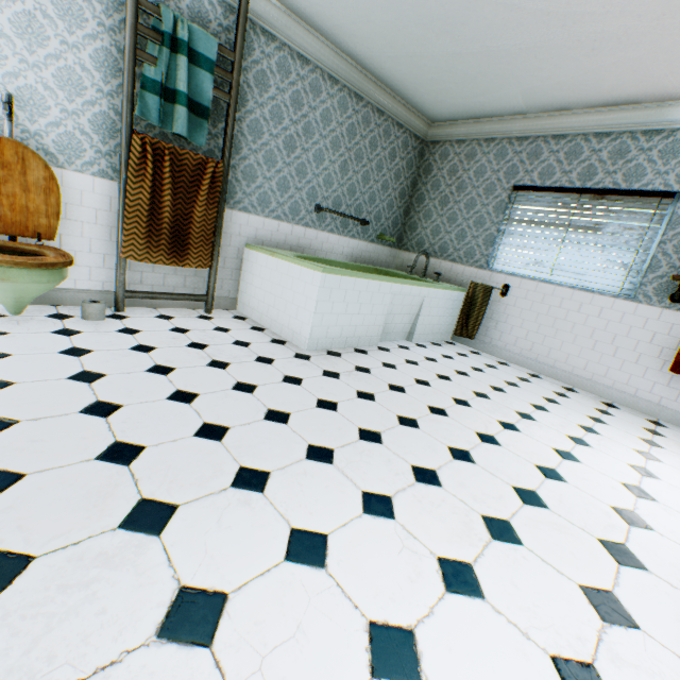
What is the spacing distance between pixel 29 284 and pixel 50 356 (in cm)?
51

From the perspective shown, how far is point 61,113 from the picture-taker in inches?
106

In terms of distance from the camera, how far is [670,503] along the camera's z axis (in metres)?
2.11

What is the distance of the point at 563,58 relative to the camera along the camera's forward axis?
327cm

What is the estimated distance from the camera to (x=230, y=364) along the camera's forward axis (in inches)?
105

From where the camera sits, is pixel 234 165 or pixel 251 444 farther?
pixel 234 165

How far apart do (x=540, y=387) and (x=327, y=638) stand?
12.5 feet

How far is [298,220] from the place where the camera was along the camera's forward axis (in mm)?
4512

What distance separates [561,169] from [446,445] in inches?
163

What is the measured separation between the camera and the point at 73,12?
2570mm

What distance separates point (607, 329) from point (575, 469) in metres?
2.61

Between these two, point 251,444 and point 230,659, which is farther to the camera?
point 251,444

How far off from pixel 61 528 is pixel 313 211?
427 cm

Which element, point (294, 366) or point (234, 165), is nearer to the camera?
point (294, 366)

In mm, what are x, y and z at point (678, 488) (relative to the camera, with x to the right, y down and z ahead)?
(2307, 1011, 2318)

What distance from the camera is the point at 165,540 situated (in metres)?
1.16

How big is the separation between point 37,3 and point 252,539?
3.84 meters

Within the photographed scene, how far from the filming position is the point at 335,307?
3447 mm

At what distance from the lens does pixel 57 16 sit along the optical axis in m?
2.52

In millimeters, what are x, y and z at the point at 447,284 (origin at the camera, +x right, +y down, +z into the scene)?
(1717, -888, 5414)

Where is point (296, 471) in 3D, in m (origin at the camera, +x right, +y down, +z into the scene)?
(-0.21, 0.63, 1.64)

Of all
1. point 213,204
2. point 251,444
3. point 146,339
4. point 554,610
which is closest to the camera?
point 554,610

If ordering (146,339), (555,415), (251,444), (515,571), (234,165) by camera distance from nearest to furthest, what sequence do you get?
(515,571)
(251,444)
(146,339)
(555,415)
(234,165)
